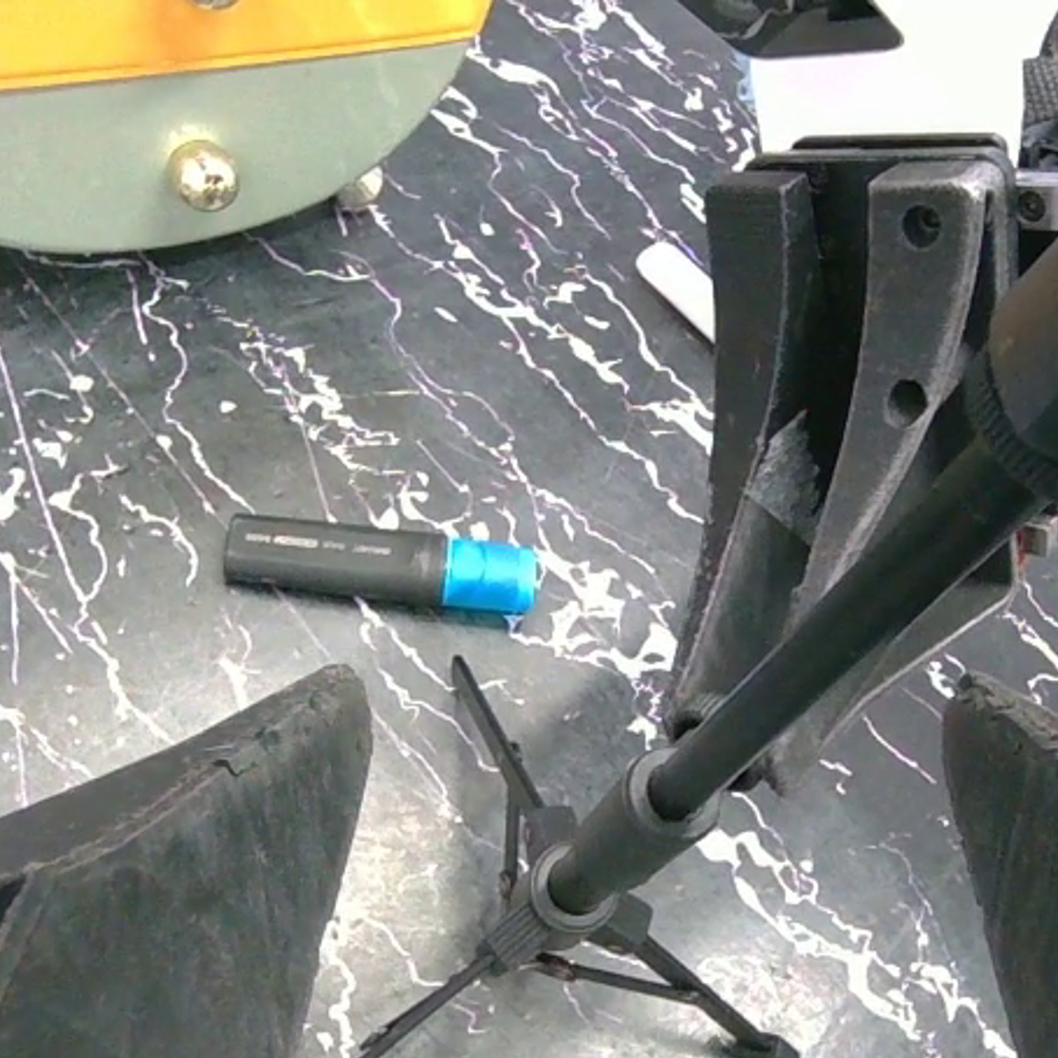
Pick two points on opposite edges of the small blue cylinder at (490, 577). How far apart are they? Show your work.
Real size ≈ 3.3 cm
Endpoints: (445, 572), (537, 583)
Apparent size = sqrt((537 - 445)^2 + (583 - 572)^2) = 93 px
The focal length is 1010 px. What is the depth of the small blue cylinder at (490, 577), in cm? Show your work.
Distance from the camera = focal length * real size / apparent size = 1010 * 3.3 / 93 = 35.8 cm
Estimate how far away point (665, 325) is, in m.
0.476
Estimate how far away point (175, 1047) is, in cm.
9.1
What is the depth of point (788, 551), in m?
0.226
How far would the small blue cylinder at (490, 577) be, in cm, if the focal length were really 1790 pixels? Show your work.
Distance from the camera = focal length * real size / apparent size = 1790 * 3.3 / 93 = 63.5 cm
